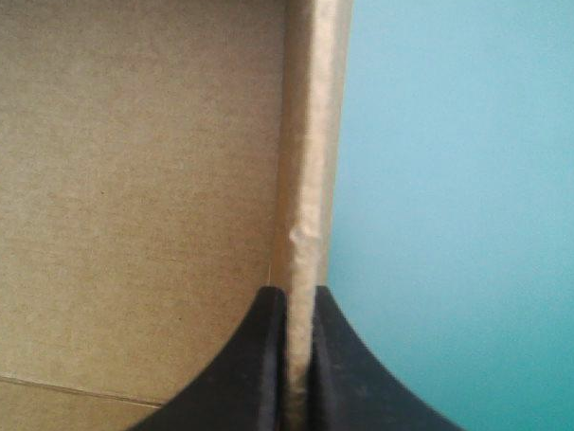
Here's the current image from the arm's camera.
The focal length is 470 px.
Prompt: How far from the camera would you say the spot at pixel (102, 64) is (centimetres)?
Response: 17.6 centimetres

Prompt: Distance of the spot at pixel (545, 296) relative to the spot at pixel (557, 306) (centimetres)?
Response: 0.9 centimetres

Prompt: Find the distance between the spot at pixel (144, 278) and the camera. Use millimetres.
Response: 192 millimetres

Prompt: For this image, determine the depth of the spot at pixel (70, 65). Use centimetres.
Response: 17.6 centimetres

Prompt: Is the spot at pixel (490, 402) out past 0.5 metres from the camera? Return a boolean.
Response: false

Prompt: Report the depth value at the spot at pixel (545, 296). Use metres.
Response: 0.269 metres

